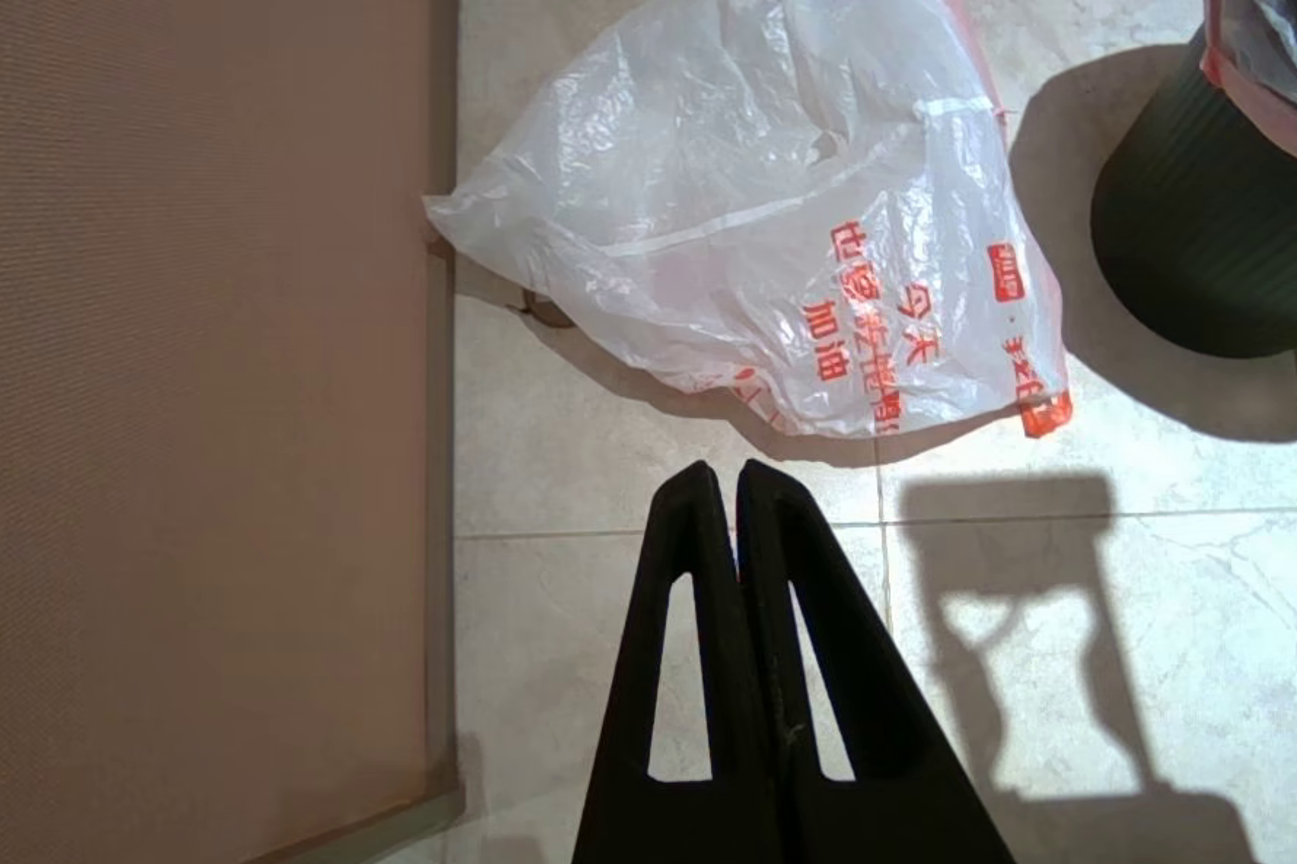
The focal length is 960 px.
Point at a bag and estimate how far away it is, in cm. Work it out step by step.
Pixel: (736, 191)
Edges: (430, 218), (1022, 218)
Apparent size = 1022 − 430 = 592 px
Actual size ≈ 37.9 cm
Depth = focal length × actual size ÷ apparent size = 960 × 37.9 ÷ 592 = 61.5 cm
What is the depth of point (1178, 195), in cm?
58.4
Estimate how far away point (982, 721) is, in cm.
64.4
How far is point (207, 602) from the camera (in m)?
0.37
